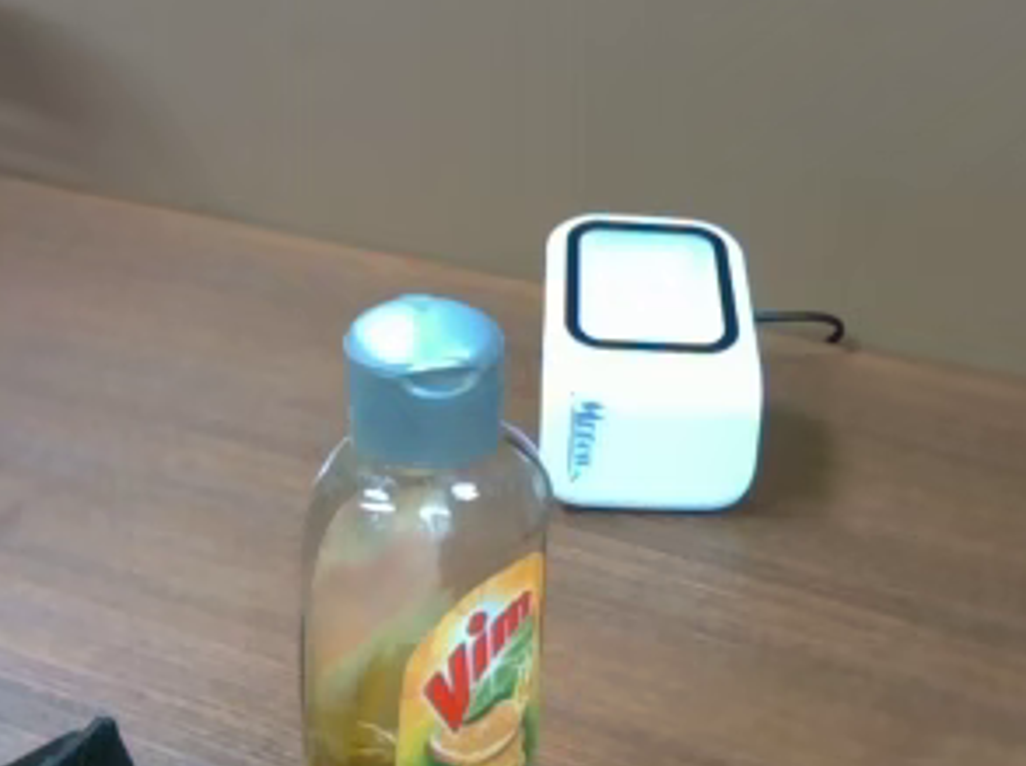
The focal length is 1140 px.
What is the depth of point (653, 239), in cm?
51.6
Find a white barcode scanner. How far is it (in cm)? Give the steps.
Location: (649, 424)
Opposite edges: (543, 358), (756, 367)
Span in pixels = sqrt((756 - 543)^2 + (367 - 358)^2) = 213 px
Actual span: about 8.6 cm
Depth = focal length * actual span / span in pixels = 1140 * 8.6 / 213 = 46.0 cm
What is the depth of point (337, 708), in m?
0.243
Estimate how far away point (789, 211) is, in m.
0.622
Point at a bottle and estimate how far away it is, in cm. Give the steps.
Location: (432, 498)
Opposite edges: (306, 631), (537, 638)
Span in pixels = sqrt((537 - 306)^2 + (638 - 631)^2) = 231 px
Actual span: about 4.9 cm
Depth = focal length * actual span / span in pixels = 1140 * 4.9 / 231 = 24.2 cm
